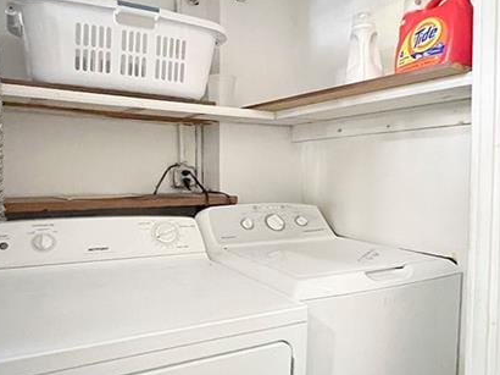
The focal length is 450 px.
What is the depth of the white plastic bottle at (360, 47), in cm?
177.7
